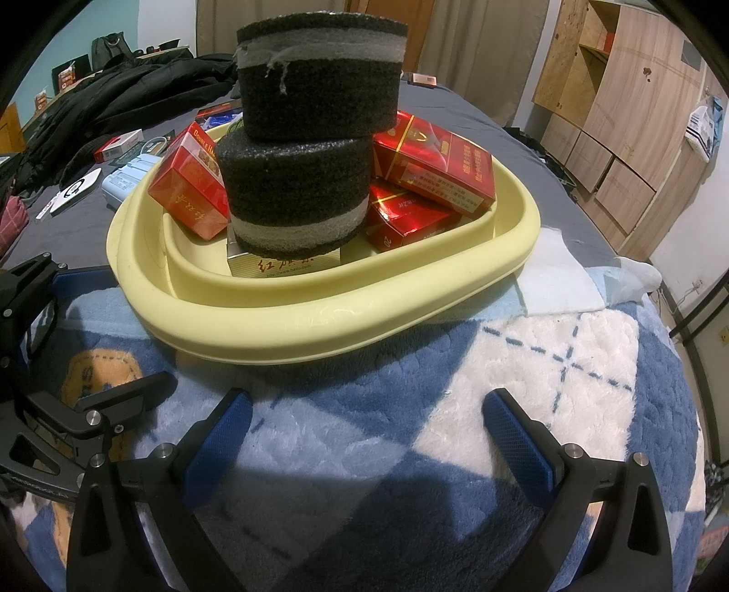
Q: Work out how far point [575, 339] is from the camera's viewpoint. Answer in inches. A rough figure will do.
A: Maybe 5 inches.
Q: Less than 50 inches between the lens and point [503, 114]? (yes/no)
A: no
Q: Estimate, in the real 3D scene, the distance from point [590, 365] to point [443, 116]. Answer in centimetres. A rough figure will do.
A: roughly 39 centimetres
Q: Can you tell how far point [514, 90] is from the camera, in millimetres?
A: 1367 millimetres or so.
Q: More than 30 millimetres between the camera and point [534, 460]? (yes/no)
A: yes
